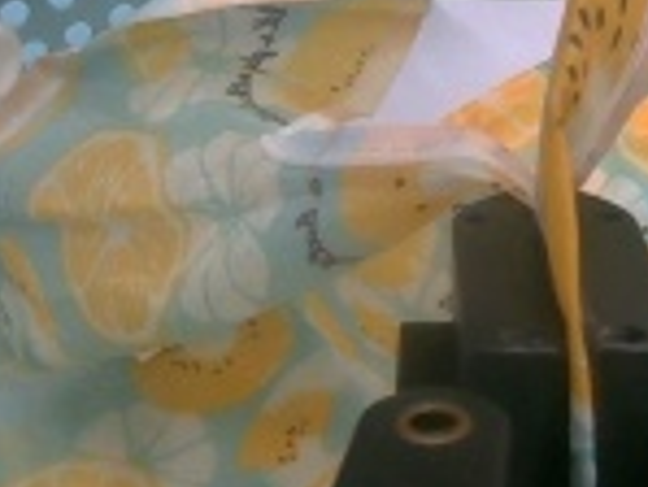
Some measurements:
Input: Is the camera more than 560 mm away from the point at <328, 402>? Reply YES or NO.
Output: NO
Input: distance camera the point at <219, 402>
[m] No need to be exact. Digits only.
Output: 0.25
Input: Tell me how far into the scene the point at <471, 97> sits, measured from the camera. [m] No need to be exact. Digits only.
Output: 0.33
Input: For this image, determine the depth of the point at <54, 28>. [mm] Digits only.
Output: 299
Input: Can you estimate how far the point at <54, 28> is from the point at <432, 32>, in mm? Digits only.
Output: 141
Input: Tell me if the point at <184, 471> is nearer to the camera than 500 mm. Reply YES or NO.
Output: YES
